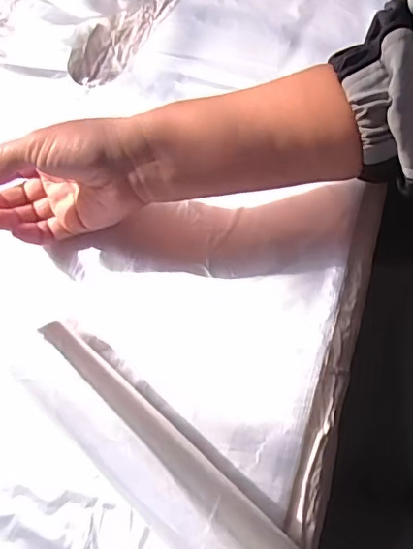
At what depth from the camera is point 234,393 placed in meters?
0.335

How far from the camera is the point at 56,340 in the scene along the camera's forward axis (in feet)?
1.044

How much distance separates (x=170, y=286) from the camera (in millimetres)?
367

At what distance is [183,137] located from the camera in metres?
0.317

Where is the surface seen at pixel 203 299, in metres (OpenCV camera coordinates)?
(-0.001, 0.014, 0.361)

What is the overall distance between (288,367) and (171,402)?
7.1 centimetres

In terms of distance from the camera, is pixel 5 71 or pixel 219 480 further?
pixel 5 71

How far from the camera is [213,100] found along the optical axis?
31.9cm

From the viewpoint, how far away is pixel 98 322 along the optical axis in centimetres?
36.3

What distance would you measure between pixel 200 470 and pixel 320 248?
153 mm

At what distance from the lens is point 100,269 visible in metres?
0.378

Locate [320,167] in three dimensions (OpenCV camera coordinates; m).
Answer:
(0.069, -0.065, 0.320)

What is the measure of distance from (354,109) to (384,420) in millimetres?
273

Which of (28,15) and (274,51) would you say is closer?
(274,51)

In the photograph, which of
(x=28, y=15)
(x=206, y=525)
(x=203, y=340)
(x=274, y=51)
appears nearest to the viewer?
(x=206, y=525)

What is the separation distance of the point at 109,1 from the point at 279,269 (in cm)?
30.0

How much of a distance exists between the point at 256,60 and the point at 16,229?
229 millimetres

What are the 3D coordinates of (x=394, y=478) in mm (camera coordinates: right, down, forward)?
(147, 156, 438)

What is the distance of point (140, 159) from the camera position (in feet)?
1.058

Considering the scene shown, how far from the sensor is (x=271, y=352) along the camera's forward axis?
13.48 inches

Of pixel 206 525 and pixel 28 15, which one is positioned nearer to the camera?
pixel 206 525

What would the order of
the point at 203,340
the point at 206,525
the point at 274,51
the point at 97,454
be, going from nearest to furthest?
the point at 206,525 → the point at 97,454 → the point at 203,340 → the point at 274,51

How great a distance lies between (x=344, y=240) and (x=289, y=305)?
58 mm
